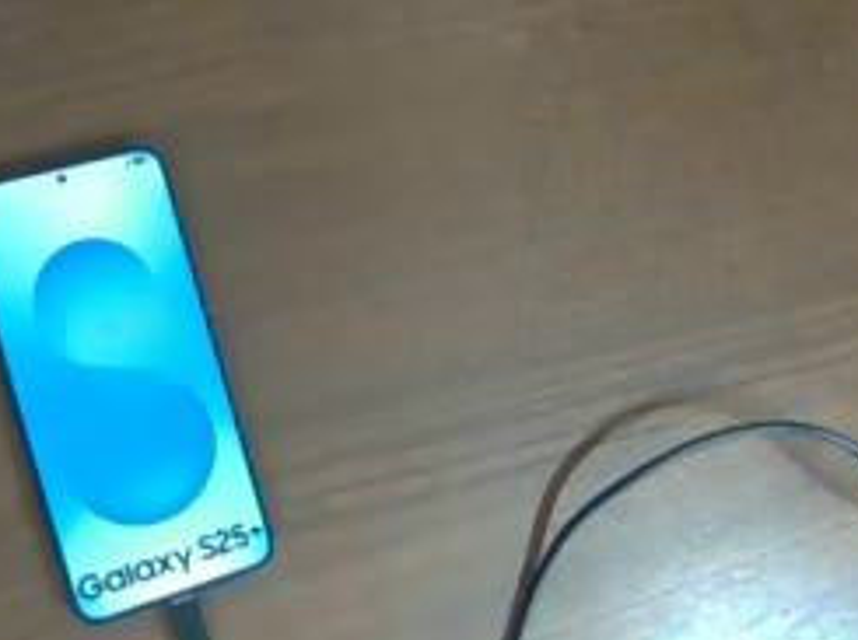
camera depth of the phone (mm) = 403
object width the phone (mm) = 73
the phone real-world length (mm) = 156
